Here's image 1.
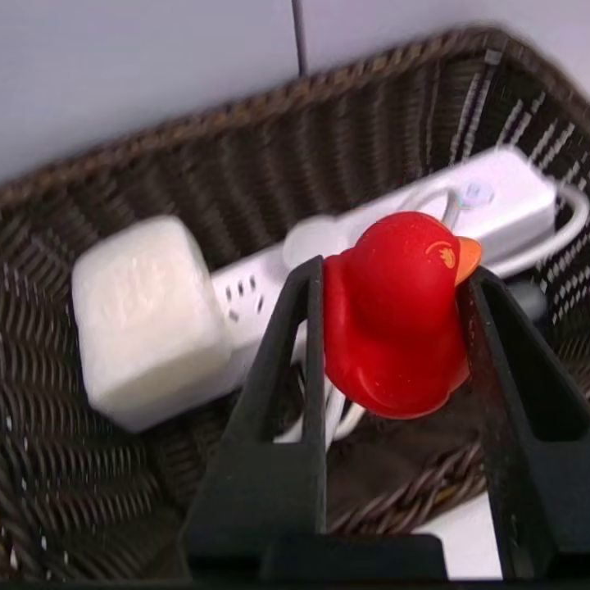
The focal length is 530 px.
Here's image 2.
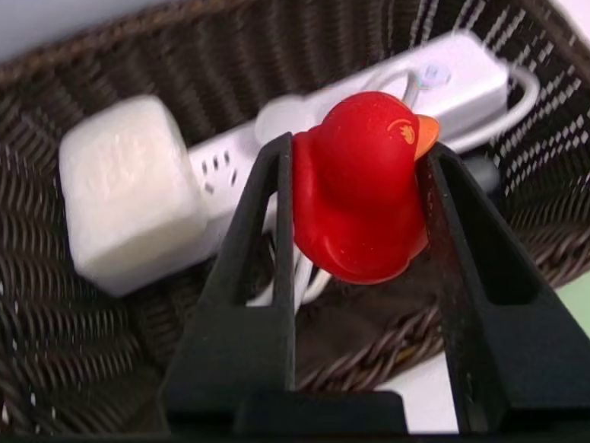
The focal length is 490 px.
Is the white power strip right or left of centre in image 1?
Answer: right
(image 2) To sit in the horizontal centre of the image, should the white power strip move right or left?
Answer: left
